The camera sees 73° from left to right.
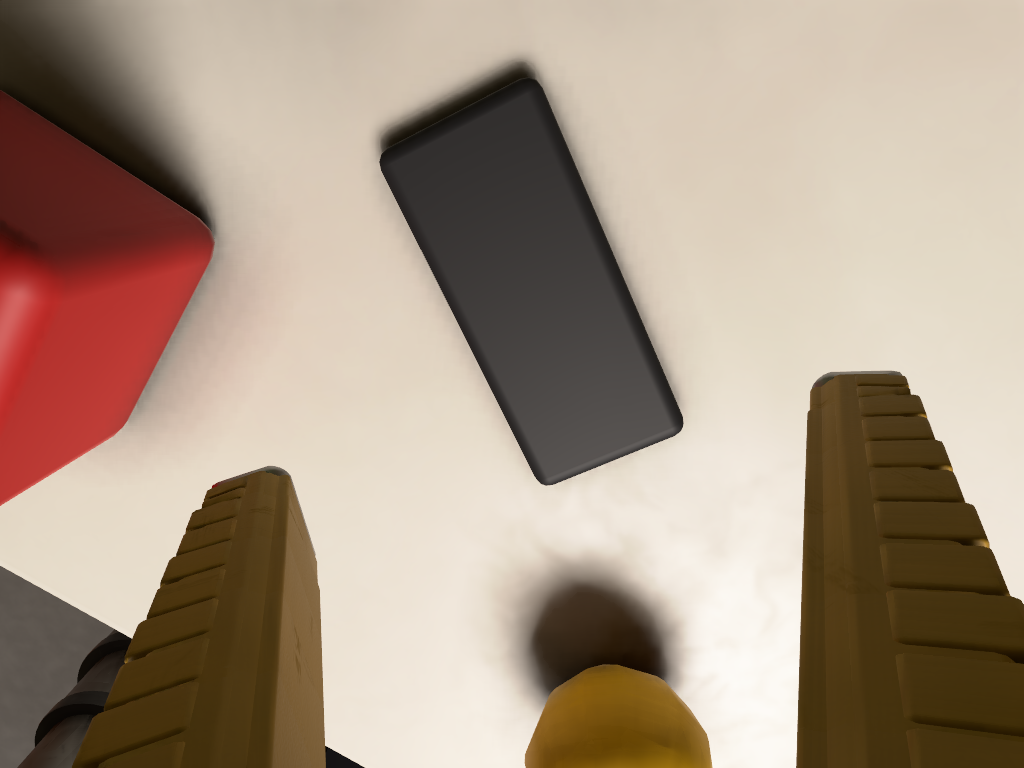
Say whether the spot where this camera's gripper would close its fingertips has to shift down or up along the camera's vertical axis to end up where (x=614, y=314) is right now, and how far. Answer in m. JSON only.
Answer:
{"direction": "up", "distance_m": 0.054}

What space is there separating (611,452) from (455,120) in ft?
0.556

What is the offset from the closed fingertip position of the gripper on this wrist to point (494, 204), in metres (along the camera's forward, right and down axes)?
(0.139, -0.017, -0.101)

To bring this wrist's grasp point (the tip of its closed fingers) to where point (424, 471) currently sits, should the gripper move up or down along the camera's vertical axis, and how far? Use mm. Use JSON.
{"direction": "down", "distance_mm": 24}

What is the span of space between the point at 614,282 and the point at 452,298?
0.075 meters

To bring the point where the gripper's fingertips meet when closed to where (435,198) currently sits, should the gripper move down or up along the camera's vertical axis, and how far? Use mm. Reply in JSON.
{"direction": "up", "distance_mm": 104}

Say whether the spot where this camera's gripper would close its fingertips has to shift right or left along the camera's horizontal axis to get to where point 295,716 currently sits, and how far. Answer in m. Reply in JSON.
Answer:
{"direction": "left", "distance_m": 0.039}

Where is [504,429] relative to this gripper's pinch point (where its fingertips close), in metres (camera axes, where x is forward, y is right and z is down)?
(0.187, -0.013, 0.002)

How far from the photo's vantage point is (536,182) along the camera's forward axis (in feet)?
0.990

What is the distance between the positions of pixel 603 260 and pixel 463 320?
0.070m

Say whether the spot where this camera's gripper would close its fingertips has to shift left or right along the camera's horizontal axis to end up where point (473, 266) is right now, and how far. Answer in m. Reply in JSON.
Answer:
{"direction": "left", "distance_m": 0.026}

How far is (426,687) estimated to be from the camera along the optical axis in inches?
15.96

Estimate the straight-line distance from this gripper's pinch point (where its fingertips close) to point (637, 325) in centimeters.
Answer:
16.8

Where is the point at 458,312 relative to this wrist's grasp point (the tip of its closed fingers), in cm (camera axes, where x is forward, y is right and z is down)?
(15.5, -3.4, -5.5)

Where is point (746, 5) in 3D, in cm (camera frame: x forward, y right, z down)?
(29.0, 9.9, -15.9)

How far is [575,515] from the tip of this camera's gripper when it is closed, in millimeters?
207

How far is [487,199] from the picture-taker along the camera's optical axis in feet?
1.001

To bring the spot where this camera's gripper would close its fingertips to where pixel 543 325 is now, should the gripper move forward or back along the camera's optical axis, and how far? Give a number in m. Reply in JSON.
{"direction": "forward", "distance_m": 0.154}

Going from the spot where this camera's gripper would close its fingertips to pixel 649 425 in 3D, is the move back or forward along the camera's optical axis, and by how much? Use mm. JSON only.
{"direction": "forward", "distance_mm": 166}

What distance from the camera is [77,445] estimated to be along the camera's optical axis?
0.308 metres
